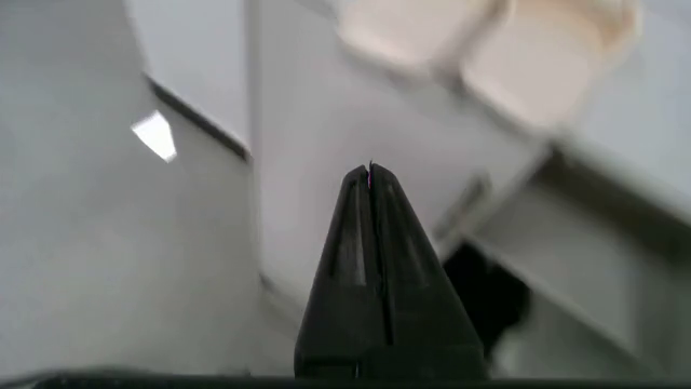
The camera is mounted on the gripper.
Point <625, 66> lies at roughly 31.0 cm from the camera.
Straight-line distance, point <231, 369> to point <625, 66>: 85.5 cm.
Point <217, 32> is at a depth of 69.0 cm.
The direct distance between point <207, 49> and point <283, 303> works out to 60.1 cm.
